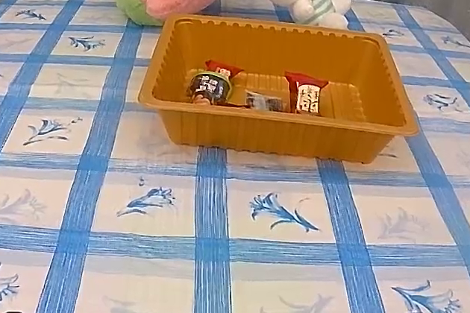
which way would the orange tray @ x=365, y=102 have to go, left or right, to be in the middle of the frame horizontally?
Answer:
Left.
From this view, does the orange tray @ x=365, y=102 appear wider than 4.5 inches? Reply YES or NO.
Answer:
YES.
